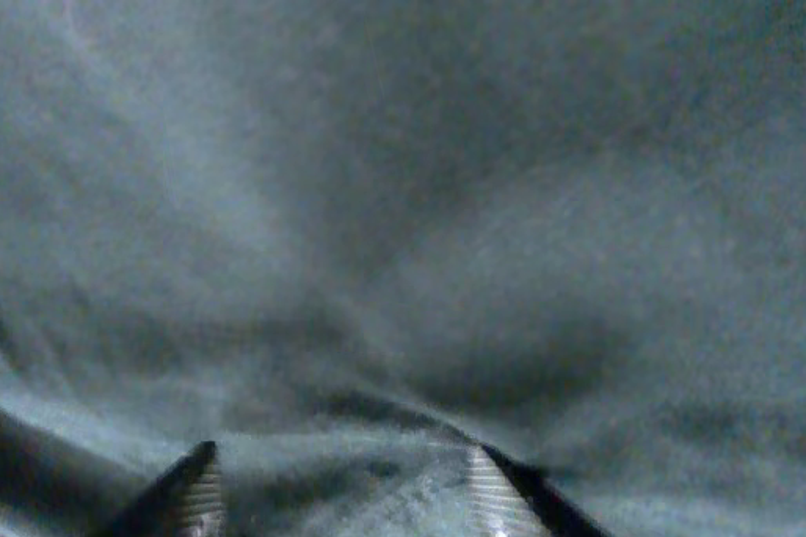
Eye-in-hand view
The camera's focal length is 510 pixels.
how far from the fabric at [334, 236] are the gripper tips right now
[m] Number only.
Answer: 0.044
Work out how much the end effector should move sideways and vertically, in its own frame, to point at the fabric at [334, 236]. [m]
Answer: left 0.004, up 0.044
